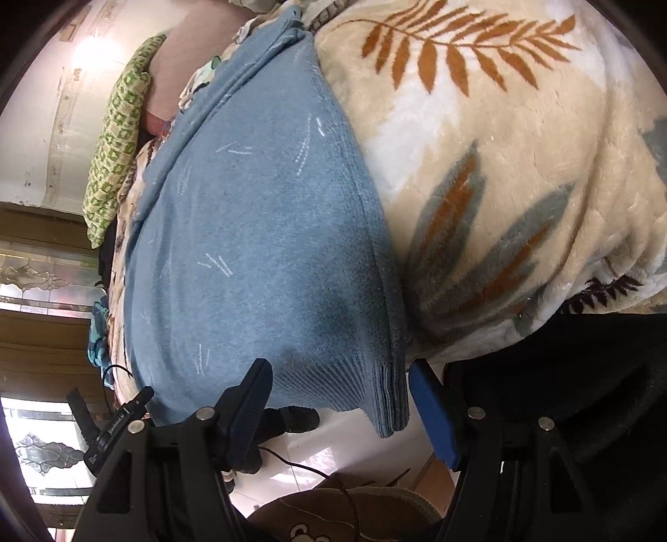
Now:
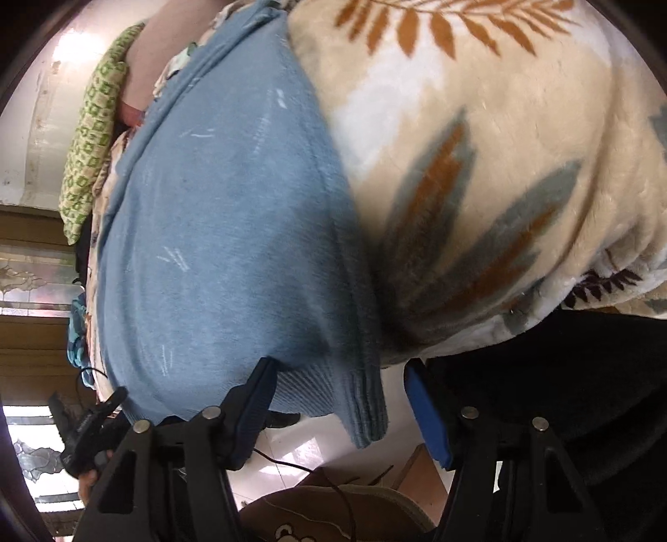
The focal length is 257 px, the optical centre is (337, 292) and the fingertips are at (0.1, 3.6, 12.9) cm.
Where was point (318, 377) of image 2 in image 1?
[349, 371]
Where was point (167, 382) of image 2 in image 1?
[201, 379]
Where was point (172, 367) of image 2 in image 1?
[208, 365]
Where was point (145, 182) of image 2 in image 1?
[180, 192]
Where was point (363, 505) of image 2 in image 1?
[375, 505]
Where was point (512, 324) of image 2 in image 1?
[520, 328]
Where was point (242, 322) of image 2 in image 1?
[286, 321]
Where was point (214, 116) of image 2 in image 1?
[251, 135]
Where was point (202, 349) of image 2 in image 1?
[242, 347]
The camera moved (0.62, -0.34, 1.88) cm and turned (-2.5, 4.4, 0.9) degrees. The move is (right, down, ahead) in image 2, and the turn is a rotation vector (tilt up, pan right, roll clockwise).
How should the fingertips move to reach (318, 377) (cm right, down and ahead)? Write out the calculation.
Same point in image 1: (349, 371)
Lens distortion: small
With the camera's turn undone = (349, 371) rotated by (2.5, -4.4, -0.9) degrees = (330, 359)
Disparity in y = 359 - 377 = -18 px
Pixels from centre = 359 - 292 = 67 px
Depth = (focal length × move down - pixels from centre × move ahead) / disparity = (257 × (-0.34) - 67 × 1.88) / (-18) = (-87.38 - 125.96) / (-18) = -213.34 / (-18) = 11.9 cm
Right of the camera = (x - centre x) × depth / focal length = (318 - 337) × 11.9 / 257 = -0.9 cm
Down from the camera = (y - centre y) × depth / focal length = (377 - 292) × 11.9 / 257 = 3.9 cm
From the fingertips = (right, down, depth) - fingertips = (-0.9, 3.9, 11.9) - (0.1, 3.6, 12.9) = (-1.0, 0.3, -1.0) cm
Would closing now pinch that exact spot? yes
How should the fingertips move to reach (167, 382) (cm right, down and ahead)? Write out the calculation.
Same point in image 1: (201, 379)
Lens distortion: too large to triangulate
Depth ≈ 16.4 cm
Right of the camera ≈ -13.7 cm
Down from the camera ≈ 7.2 cm
From the fingertips = (right, down, depth) - fingertips = (-13.7, 7.2, 16.4) - (0.1, 3.6, 12.9) = (-13.8, 3.6, 3.5) cm
Would closing now pinch that exact spot? no
